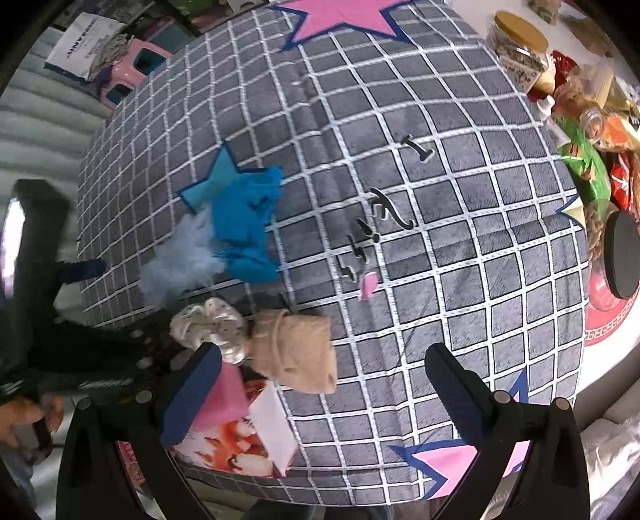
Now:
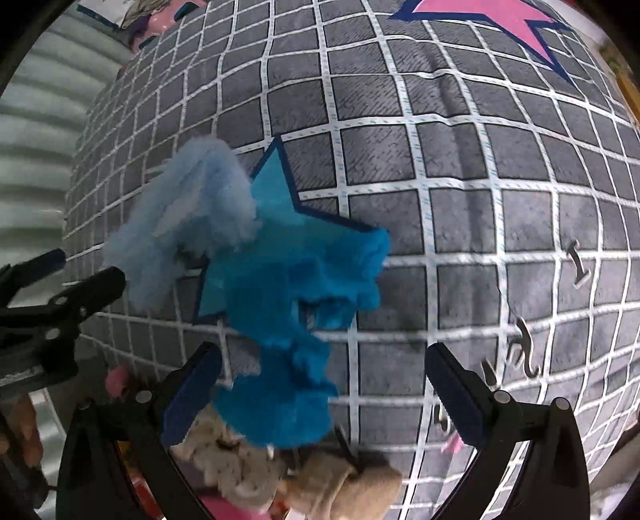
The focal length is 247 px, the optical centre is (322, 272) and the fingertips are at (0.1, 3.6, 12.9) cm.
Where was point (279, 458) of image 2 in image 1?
[245, 325]
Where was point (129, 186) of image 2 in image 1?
[138, 192]
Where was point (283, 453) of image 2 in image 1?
[247, 322]
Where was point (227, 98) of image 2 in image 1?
[193, 125]
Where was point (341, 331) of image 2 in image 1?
[268, 225]
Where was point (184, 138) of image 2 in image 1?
[172, 154]
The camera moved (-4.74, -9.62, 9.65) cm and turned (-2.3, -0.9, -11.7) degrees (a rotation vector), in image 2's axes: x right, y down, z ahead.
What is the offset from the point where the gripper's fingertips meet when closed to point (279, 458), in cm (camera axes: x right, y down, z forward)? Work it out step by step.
Same point in image 1: (245, 325)
Lens distortion: too large to triangulate
Depth by eye: about 13.6 cm
Right of the camera: about -3.0 cm
Down from the camera: about 13.1 cm
Offset = (right, down, depth) - fingertips = (-3.0, 13.1, 13.6) - (0.1, 3.6, 12.9) = (-3.1, 9.5, 0.7) cm
Between the fingers? no
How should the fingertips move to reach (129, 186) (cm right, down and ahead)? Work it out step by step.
Same point in image 1: (138, 192)
Lens distortion: too large to triangulate
Depth by eye: about 17.3 cm
Right of the camera: about -18.7 cm
Down from the camera: about -8.4 cm
Offset = (right, down, depth) - fingertips = (-18.7, -8.4, 17.3) - (0.1, 3.6, 12.9) = (-18.8, -12.0, 4.4) cm
Between the fingers? no
